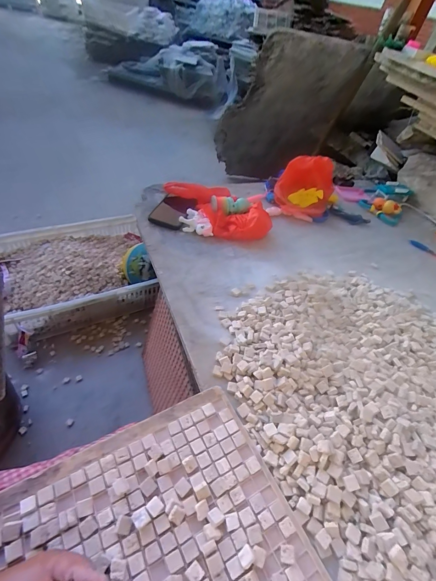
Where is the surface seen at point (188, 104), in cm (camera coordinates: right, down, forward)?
(-20.9, -133.5, 214.0)

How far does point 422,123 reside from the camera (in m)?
0.989

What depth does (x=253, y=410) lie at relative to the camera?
0.433 m

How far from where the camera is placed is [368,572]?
0.314 metres

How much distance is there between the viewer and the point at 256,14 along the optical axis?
1.999 meters

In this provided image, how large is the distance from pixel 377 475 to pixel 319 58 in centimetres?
125.6

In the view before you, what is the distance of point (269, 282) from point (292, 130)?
1.230 m

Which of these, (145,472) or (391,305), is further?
(391,305)

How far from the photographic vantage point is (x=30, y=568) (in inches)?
9.90

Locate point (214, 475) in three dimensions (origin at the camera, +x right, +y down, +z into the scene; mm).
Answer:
(-4, 228, 368)

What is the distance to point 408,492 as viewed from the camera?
0.363m

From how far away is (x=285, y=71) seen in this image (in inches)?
43.87

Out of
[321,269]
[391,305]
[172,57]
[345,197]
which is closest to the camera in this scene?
[391,305]

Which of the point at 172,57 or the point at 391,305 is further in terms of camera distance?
the point at 172,57

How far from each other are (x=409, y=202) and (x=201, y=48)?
1720 millimetres

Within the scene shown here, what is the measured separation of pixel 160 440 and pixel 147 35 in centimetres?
223.9

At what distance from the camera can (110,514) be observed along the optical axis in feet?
1.092

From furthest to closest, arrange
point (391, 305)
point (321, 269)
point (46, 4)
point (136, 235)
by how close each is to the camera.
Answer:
point (46, 4) > point (136, 235) > point (321, 269) > point (391, 305)

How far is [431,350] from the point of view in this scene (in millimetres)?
545

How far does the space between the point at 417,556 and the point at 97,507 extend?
35.2 centimetres

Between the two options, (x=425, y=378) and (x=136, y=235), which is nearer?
(x=425, y=378)

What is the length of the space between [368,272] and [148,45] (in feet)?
6.752

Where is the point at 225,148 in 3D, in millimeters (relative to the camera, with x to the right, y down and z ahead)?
(38, -757, 1584)
